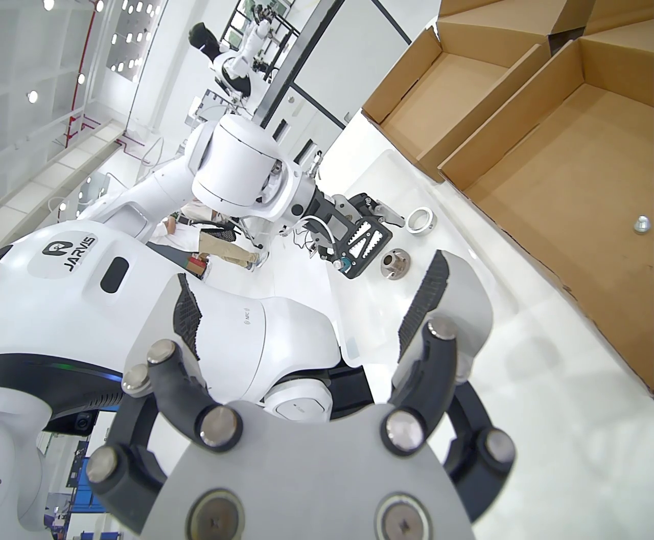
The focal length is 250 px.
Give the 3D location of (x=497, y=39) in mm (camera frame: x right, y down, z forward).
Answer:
(298, -360, 352)

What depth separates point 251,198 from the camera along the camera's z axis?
0.300 meters

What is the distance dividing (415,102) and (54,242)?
0.720m

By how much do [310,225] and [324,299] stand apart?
1248mm

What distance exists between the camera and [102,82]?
475.6cm

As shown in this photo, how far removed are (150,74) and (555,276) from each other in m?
7.022

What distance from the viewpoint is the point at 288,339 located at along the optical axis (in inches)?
19.10

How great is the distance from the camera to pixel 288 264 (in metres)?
2.162

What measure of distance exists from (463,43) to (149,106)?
689.5 centimetres

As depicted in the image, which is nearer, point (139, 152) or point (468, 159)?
point (468, 159)

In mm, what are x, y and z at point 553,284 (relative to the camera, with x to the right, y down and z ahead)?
(231, 21, 218)

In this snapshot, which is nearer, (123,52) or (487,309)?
(487,309)

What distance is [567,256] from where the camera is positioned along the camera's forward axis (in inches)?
9.34

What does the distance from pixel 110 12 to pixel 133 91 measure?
1405 millimetres

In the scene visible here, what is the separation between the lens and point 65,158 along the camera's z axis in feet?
14.911

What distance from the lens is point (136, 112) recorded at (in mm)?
5271

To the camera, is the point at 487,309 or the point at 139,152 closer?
the point at 487,309

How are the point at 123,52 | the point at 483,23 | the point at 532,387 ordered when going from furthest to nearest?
the point at 123,52, the point at 483,23, the point at 532,387

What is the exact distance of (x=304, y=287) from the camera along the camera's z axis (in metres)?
1.807

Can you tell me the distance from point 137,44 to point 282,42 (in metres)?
4.374

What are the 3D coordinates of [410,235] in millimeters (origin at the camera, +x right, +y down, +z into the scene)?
(168, -46, 427)

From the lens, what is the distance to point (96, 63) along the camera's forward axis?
4394 mm

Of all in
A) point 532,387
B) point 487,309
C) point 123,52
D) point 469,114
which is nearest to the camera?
point 487,309
